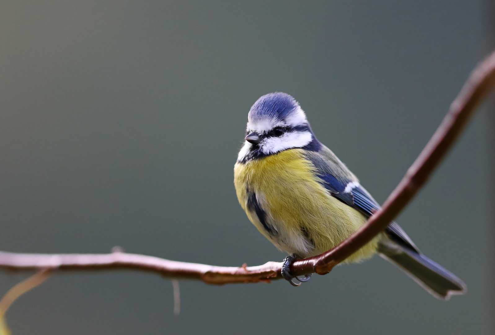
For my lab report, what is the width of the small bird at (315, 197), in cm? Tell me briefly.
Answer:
To fit around the small bird at (315, 197), the fingers should spread 4.1 centimeters.
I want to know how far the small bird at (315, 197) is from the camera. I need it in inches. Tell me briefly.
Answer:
The small bird at (315, 197) lies at roughly 8.1 inches from the camera.
